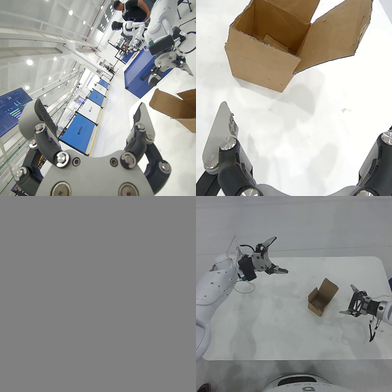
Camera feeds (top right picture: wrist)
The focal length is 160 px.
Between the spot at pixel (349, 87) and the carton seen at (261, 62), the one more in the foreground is the carton seen at (261, 62).
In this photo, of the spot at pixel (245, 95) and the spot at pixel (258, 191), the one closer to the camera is the spot at pixel (258, 191).
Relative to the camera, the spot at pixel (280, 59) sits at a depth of 0.182 m.
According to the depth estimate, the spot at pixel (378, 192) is 0.058 m from the camera.
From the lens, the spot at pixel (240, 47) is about 0.179 m away.
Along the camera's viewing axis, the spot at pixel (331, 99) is 0.277 m out.
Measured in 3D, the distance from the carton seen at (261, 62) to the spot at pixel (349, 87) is 0.172 m.
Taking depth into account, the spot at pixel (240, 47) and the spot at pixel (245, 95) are 0.087 m apart.
